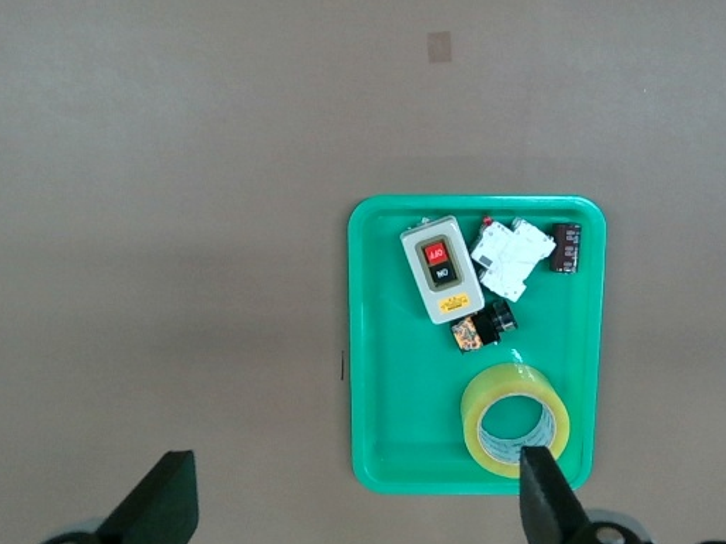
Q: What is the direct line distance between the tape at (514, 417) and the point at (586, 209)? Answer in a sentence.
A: The distance is about 0.246 m.
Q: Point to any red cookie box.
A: This photo doesn't show any red cookie box.
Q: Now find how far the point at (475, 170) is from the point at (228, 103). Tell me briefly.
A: Just about 0.266 m.
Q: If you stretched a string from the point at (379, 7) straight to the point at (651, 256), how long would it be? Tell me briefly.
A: Looks like 0.386 m.
